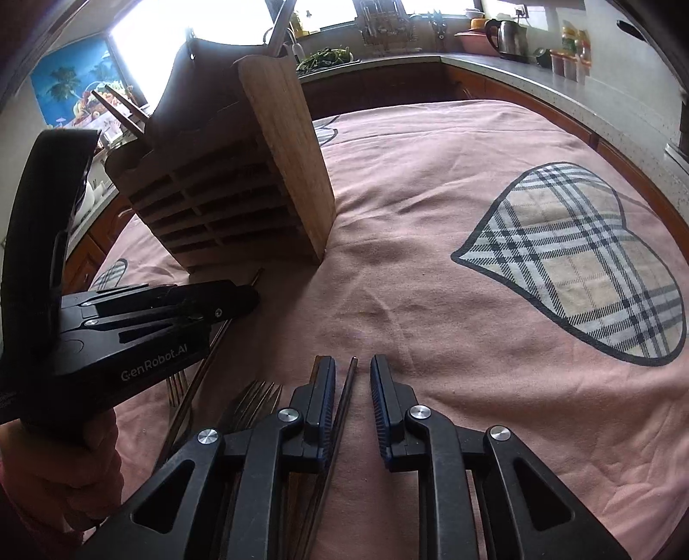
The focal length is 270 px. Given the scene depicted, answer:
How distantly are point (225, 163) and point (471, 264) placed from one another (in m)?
0.152

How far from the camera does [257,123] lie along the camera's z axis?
0.326 feet

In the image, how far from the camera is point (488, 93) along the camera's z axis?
494 millimetres

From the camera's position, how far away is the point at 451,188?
192mm

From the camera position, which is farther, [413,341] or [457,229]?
[457,229]

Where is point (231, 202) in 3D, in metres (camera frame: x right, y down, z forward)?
(-0.072, -0.056, 0.143)

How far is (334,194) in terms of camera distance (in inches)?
8.73

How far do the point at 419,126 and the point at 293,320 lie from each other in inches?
11.68

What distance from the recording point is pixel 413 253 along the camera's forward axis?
0.161 metres

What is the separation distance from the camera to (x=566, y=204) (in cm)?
14.8

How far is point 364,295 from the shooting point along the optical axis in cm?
15.2

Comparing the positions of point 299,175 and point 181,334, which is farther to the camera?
point 299,175

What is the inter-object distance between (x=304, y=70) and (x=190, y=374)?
4.682 feet

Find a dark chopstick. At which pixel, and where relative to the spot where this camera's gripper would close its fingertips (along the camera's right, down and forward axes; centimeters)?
(346, 387), offset (-0.3, 0.7, -0.9)

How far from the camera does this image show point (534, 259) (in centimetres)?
13.5

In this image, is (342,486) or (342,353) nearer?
(342,486)

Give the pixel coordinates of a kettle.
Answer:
(504, 34)

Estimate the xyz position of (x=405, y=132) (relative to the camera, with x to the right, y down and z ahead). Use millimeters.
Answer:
(68, -202, 281)
